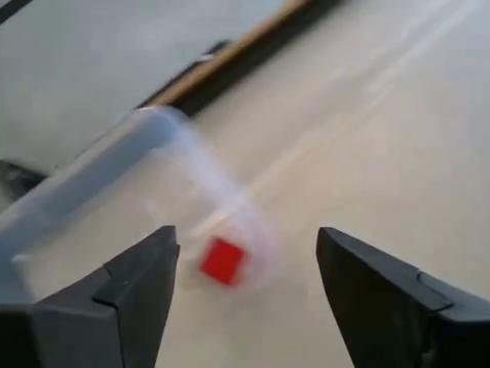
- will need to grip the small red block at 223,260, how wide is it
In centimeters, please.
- Roughly 3 cm.
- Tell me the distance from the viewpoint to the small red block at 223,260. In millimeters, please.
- Roughly 268 mm.
